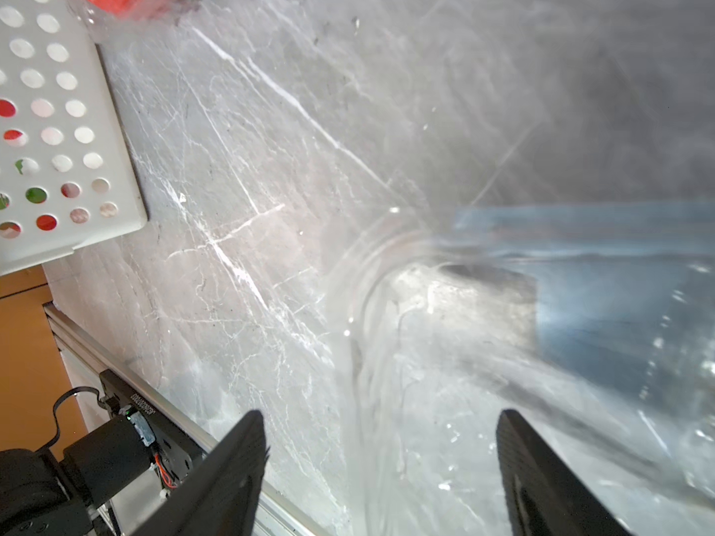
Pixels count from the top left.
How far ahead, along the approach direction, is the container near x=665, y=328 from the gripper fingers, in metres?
0.008 metres.
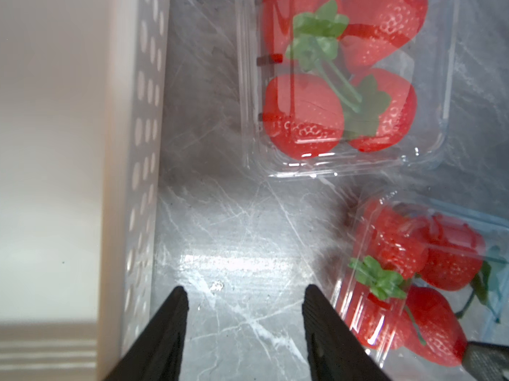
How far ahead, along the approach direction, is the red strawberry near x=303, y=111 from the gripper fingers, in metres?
0.043 metres.
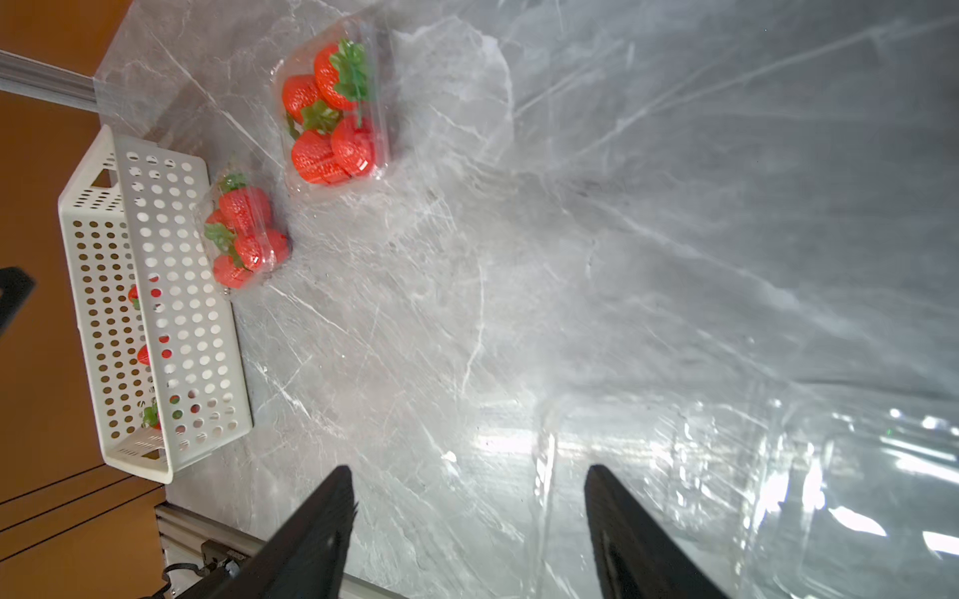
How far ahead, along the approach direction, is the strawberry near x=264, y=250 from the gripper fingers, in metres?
0.218 metres.
